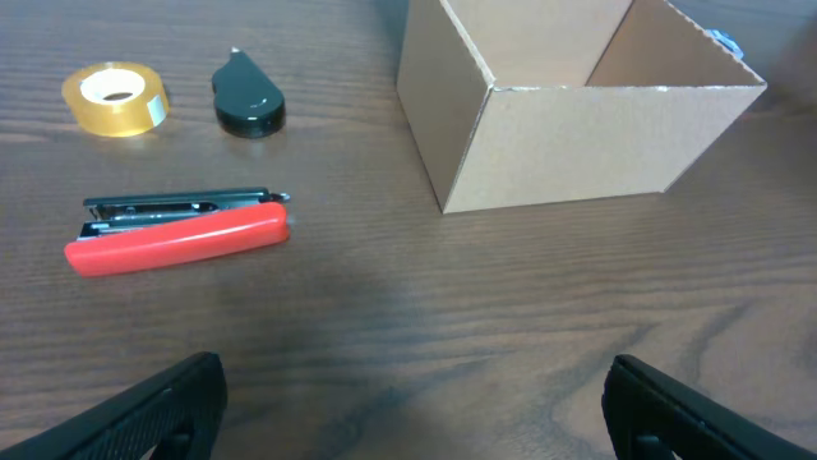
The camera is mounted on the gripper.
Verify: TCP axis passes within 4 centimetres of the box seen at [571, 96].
nope

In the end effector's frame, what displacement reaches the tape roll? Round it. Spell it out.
nineteen centimetres left, three centimetres up, twenty-one centimetres forward

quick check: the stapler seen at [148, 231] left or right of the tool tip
left

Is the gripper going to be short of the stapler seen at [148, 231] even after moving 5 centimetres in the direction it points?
yep

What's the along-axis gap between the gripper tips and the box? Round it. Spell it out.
fifteen centimetres

